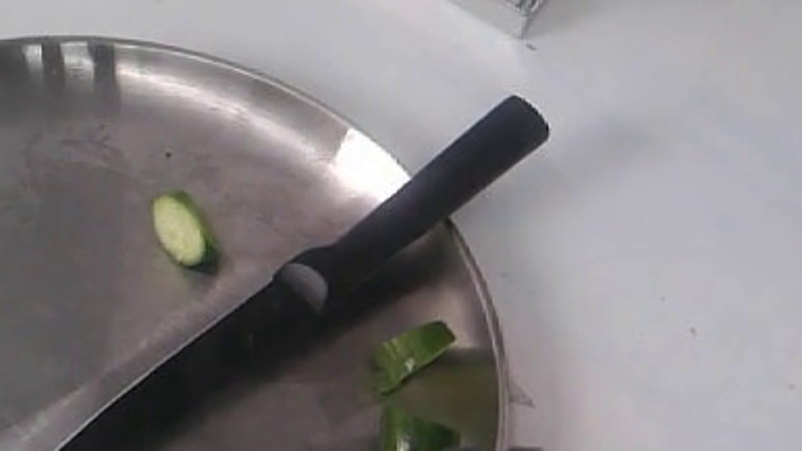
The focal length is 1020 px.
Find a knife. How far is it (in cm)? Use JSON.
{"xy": [312, 285], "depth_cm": 33.1}
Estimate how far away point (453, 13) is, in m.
0.458
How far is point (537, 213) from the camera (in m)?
0.405
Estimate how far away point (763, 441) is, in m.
0.371
